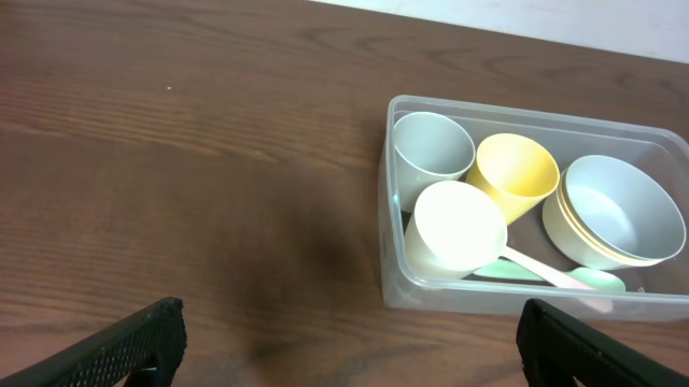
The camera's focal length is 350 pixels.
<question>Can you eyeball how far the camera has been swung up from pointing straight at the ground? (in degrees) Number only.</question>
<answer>34</answer>
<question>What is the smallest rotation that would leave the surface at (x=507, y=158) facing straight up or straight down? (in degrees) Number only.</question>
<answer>53</answer>
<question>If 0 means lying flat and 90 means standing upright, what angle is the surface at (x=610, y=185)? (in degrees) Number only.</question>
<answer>79</answer>
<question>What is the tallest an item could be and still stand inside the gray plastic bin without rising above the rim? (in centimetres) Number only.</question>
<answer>9.8</answer>
